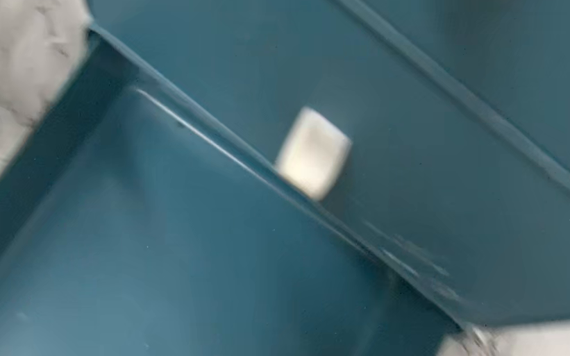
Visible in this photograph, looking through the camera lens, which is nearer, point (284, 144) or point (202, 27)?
point (202, 27)

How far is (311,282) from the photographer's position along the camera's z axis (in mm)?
255

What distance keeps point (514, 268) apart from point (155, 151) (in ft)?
0.56

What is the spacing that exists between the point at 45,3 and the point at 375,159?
21.0cm

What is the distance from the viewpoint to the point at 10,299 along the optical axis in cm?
19.5

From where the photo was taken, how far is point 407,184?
0.487 ft

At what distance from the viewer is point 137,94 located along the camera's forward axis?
10.07 inches

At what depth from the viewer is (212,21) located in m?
0.14

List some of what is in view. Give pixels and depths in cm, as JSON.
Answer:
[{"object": "open drawer", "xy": [26, 289], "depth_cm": 20.0}]

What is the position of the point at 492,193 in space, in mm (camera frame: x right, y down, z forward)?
(52, 5, 136)

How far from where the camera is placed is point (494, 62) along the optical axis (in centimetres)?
11.1

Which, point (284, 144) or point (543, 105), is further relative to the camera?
point (284, 144)

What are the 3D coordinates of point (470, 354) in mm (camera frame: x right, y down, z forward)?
(102, 94, 277)

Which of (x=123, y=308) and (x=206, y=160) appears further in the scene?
(x=206, y=160)

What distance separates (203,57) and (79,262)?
12.0 centimetres

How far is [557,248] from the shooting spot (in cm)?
13.8

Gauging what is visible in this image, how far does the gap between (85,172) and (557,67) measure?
19.7cm

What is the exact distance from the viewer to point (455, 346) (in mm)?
275
